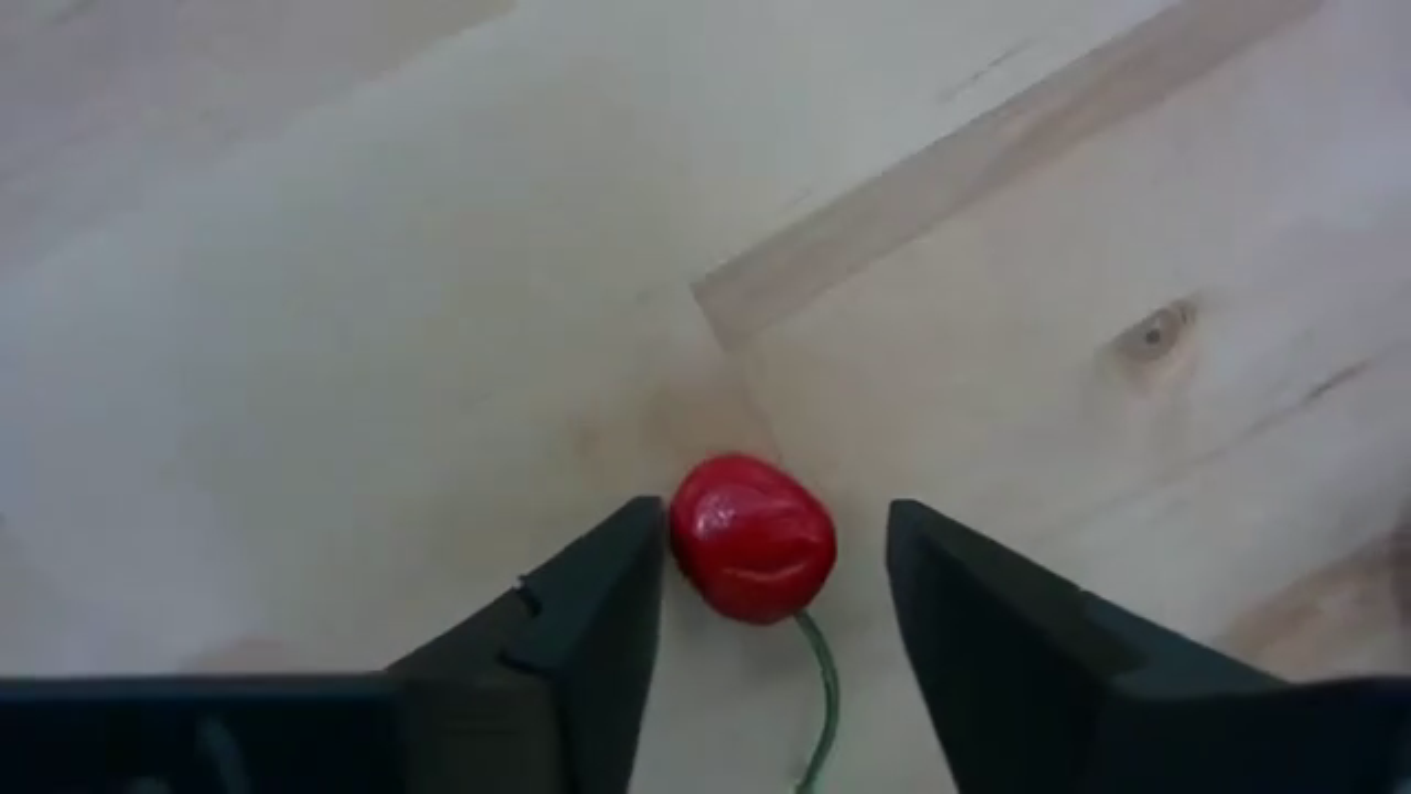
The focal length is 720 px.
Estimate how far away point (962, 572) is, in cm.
8.1
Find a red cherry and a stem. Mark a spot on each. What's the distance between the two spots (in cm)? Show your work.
Red cherry: pixel (752, 526), depth ≈ 9.6 cm
Stem: pixel (810, 629), depth ≈ 11.9 cm
Difference in the image plane ≈ 2.4 cm
Depth difference = 11.9 - 9.6 = 2.3 cm
Distance = sqrt(difference in the image plane^2 + depth difference^2) = sqrt(2.4^2 + 2.3^2) = 3.3 cm
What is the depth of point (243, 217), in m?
0.093
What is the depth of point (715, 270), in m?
0.107
